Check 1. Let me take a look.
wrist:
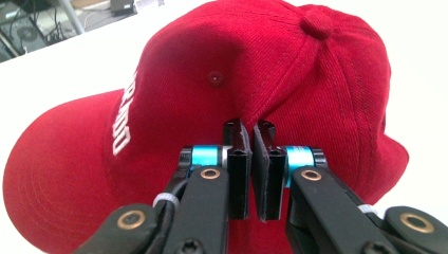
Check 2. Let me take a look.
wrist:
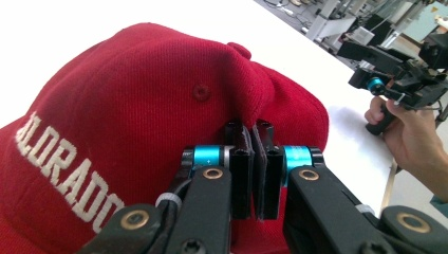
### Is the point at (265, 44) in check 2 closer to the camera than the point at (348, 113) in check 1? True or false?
False.

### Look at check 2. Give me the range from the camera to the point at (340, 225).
5.2 centimetres.

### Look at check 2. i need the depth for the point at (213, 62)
10.0 centimetres.

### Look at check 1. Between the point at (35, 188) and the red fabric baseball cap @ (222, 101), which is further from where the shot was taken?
The point at (35, 188).

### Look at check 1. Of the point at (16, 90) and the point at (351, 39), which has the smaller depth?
The point at (351, 39).

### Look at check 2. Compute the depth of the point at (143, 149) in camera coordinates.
9.9 centimetres.

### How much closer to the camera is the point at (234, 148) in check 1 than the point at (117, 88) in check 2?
2.9 centimetres.

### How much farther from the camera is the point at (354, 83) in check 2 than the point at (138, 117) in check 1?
16.7 centimetres.

